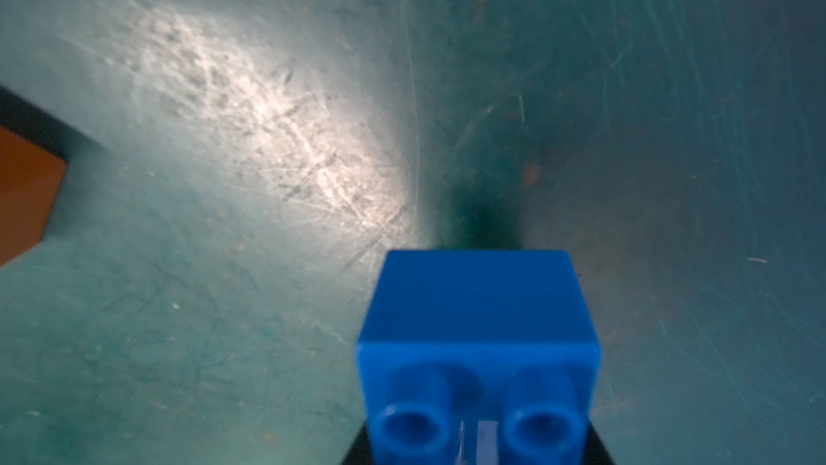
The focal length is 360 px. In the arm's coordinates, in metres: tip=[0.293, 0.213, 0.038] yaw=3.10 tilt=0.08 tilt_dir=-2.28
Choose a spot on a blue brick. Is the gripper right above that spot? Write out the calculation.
Blue brick: at (476, 345)
Going straight down, the gripper lands at: (476, 320)
Error right in the picture: about -0.005 m
Error up in the picture: about 0.038 m, ignoring height (the point only appears below the landing spot because of the viewpoint)
Picture right, in the arm's axes = (cos(yaw), sin(yaw)) = (cos(3.10), sin(3.10)) = (-0.999, 0.042)
Picture up, in the arm's axes = (-sin(yaw), cos(yaw)) = (-0.042, -0.999)
Move = error right * picture right + error up * picture up = -0.005 * (-0.999, 0.042) + 0.038 * (-0.042, -0.999) = (0.003, -0.038) m
Goal = tip + move = (0.293, 0.213) + (0.003, -0.038) = (0.296, 0.175) m
Distance to move = sqrt(0.003^2 + (-0.038)^2) = 0.038 m
Lined up (within 0.02 m)? 0.038 >= 0.02, so no
